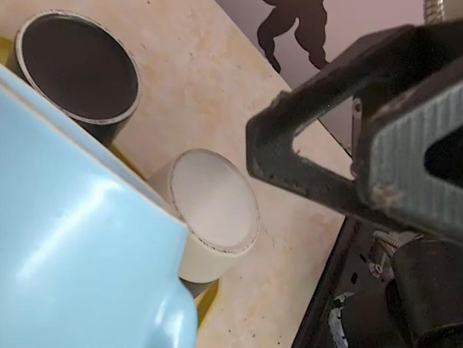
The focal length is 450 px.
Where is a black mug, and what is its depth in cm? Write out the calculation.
Position in the image: (73, 62)
Edge pixels: (25, 23), (133, 111)
Apparent size = √((133 - 25)² + (111 - 23)²) = 139 px
Real size ≈ 7.8 cm
Distance = focal length · real size / apparent size = 450 · 7.8 / 139 = 25.3 cm
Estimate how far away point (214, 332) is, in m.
0.36
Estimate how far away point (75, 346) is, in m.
0.06
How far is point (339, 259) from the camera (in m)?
0.48
